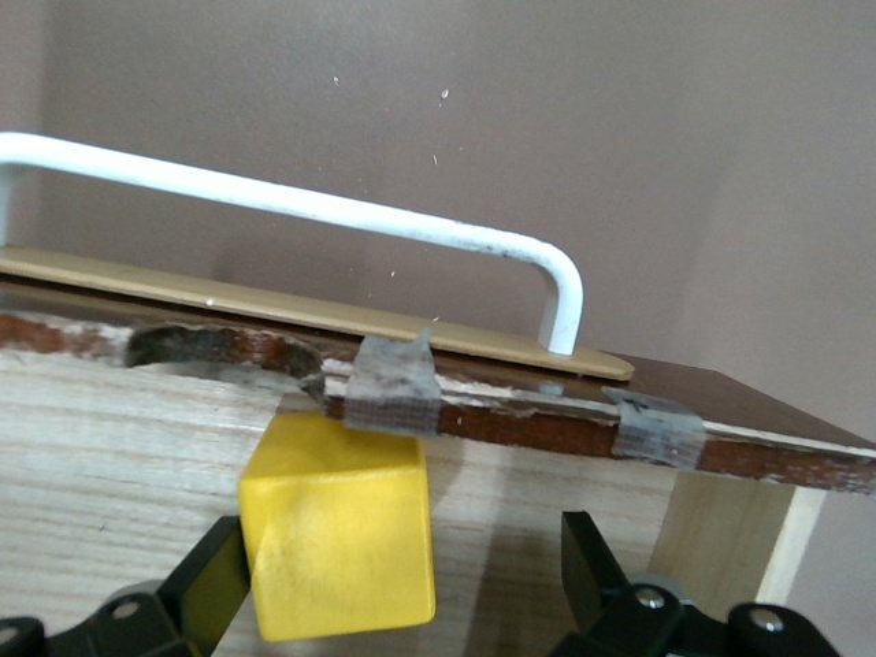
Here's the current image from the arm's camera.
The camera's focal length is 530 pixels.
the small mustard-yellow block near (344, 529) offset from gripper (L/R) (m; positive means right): -0.014
